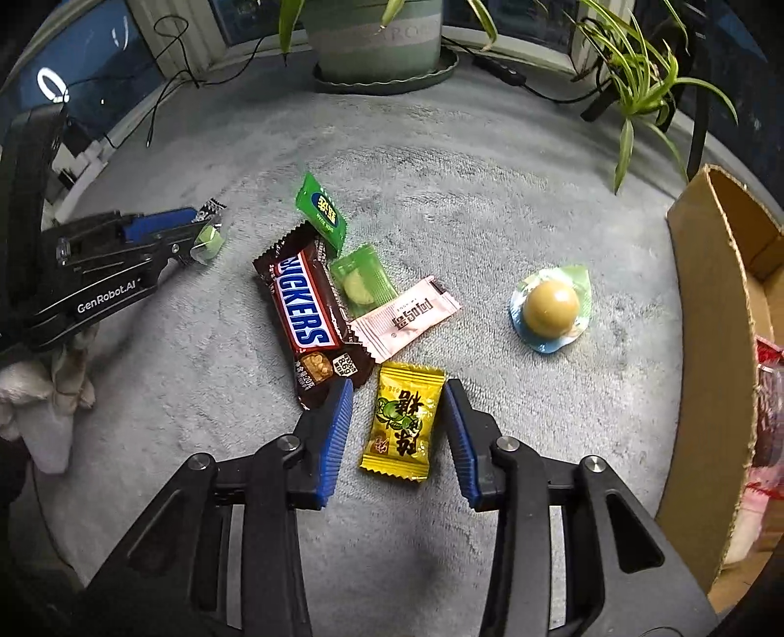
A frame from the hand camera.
Query: If a detector's box for the yellow packet at (401, 427) landed squarely on the round yellow sweet, is the box displaced to the left or right of where it belongs?
Result: right
Query: To line the pink sachet at (406, 316) up vertically with the round yellow sweet in the picture, must the pink sachet at (406, 316) slide to the left?
Result: no
